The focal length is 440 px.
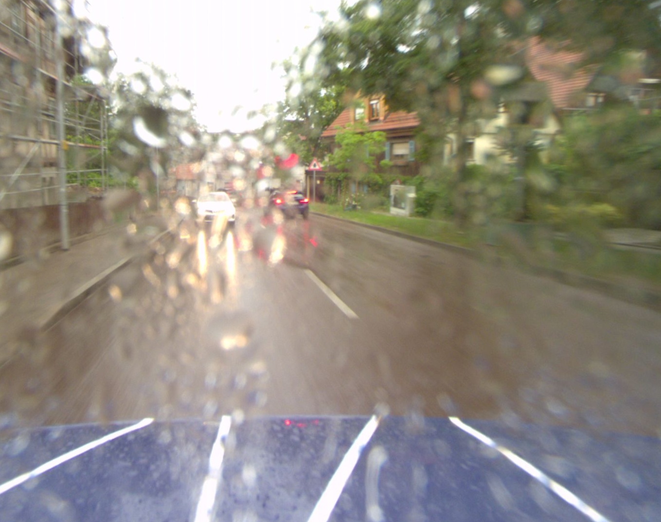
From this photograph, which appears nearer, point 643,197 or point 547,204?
point 643,197

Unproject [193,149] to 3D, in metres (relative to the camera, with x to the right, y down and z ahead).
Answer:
(-10.96, -8.77, 33.08)

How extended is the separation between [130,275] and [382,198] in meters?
21.5

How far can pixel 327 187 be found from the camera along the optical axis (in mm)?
36210

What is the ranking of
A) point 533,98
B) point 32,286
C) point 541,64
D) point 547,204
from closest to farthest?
point 32,286 < point 533,98 < point 547,204 < point 541,64

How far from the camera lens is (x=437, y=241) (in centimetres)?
1199

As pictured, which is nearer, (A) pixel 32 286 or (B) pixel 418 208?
(A) pixel 32 286

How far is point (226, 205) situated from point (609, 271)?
13.9 m

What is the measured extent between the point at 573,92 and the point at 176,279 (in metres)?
31.1

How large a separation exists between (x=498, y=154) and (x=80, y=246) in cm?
2339

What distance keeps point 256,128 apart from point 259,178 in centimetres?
1352

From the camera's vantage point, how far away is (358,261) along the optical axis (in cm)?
993

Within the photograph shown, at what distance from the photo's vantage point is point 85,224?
1109 cm

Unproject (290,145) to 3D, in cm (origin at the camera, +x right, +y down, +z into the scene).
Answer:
(-363, -988, 3733)

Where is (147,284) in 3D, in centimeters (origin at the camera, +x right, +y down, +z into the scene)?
(-324, 46, 742)

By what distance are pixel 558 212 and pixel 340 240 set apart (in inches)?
310

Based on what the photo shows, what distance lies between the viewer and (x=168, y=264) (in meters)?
9.46

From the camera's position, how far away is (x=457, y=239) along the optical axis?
12.1 metres

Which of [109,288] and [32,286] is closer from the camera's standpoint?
[32,286]

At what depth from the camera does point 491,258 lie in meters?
9.68

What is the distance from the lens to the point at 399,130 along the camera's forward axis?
1081 inches

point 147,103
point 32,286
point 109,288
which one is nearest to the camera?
point 32,286

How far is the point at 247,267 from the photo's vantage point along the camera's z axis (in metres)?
8.89
